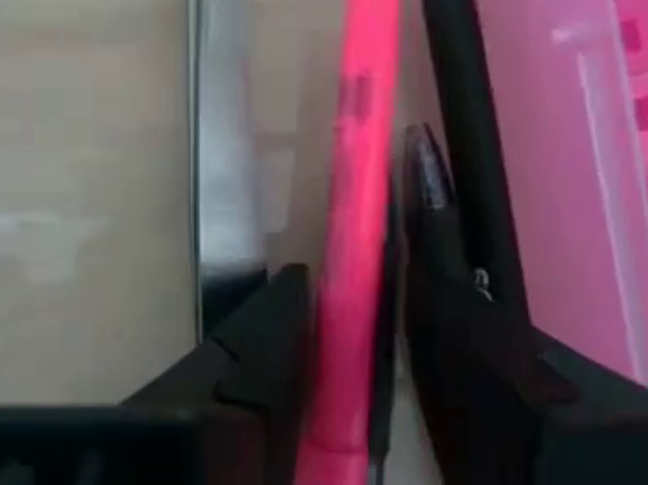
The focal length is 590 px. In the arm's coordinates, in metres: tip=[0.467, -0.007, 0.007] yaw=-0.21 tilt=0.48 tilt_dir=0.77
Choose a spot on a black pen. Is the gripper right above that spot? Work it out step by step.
Black pen: pixel (463, 128)
Spot straight below the gripper: (355, 283)
Offset right in the picture ≈ 0.014 m
Offset up in the picture ≈ 0.029 m
Picture right, in the arm's axes = (cos(yaw), sin(yaw)) = (cos(-0.21), sin(-0.21)) = (0.978, -0.208)
Picture up, in the arm's axes = (-sin(yaw), cos(yaw)) = (0.208, 0.978)
Move = offset right × picture right + offset up × picture up = 0.014 × (0.978, -0.208) + 0.029 × (0.208, 0.978) = (0.020, 0.025) m
New position = tip + move = (0.467, -0.007) + (0.020, 0.025) = (0.487, 0.018) m
Length of the move = √(0.020² + 0.025²) = 0.032 m
Lined up (within 0.02 m)? 0.032 ≥ 0.02, so no
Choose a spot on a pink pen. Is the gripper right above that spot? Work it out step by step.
Pink pen: pixel (354, 166)
Spot straight below the gripper: (355, 283)
Offset right in the picture ≈ -0.008 m
Offset up in the picture ≈ 0.021 m
Picture right, in the arm's axes = (cos(yaw), sin(yaw)) = (cos(-0.21), sin(-0.21)) = (0.978, -0.208)
Picture up, in the arm's axes = (-sin(yaw), cos(yaw)) = (0.208, 0.978)
Move = offset right × picture right + offset up × picture up = -0.008 × (0.978, -0.208) + 0.021 × (0.208, 0.978) = (-0.003, 0.022) m
New position = tip + move = (0.467, -0.007) + (-0.003, 0.022) = (0.464, 0.015) m
Length of the move = √((-0.003)² + 0.022²) = 0.022 m
Lined up (within 0.02 m)? 0.022 ≥ 0.02, so no
